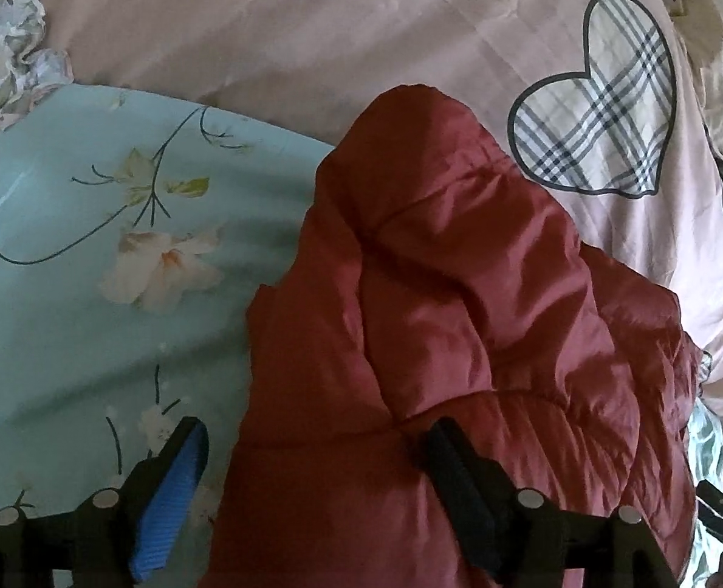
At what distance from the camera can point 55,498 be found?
10.4cm

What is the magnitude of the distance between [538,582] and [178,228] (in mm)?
229

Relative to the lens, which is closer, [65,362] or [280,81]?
[65,362]

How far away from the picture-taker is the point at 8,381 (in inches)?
4.56

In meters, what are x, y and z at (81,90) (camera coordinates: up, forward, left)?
(0.179, 0.212, 0.224)

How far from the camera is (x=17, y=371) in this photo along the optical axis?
0.121 m

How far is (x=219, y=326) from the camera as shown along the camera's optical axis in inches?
7.66

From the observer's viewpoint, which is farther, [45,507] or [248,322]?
[248,322]

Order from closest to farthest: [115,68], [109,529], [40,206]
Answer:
[109,529] < [40,206] < [115,68]

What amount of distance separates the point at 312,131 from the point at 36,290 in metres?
0.224

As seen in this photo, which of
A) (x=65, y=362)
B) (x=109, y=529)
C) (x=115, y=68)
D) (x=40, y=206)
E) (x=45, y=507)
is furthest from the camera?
(x=115, y=68)

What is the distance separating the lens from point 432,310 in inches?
5.39

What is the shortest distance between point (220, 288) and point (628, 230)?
15.40 inches

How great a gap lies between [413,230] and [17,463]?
205 millimetres

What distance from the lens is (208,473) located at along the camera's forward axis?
0.153 m

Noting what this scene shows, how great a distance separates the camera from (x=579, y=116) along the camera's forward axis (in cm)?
24.3

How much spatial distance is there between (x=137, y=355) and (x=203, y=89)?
0.692 ft

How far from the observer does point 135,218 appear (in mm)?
191

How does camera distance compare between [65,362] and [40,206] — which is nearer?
[65,362]

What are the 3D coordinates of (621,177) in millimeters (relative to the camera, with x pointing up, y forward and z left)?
(113, 280, -248)

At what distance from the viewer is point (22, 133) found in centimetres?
17.4

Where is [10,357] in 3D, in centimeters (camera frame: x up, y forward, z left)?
(-2.7, 12.2, 17.1)

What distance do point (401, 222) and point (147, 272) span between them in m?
0.138
